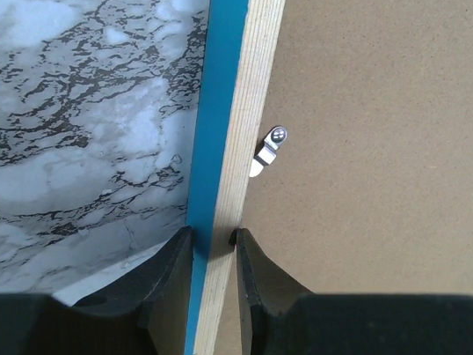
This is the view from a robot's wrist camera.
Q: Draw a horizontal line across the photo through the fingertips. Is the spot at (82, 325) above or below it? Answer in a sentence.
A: The spot at (82, 325) appears below the fingertips in the photo.
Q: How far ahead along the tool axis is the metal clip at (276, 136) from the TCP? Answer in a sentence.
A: The remaining forward travel before the fingers are even with the metal clip at (276, 136) is 4.0cm.
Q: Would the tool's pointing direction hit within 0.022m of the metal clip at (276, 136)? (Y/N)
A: N.
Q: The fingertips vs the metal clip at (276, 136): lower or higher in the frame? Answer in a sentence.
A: The fingertips are lower in the frame.
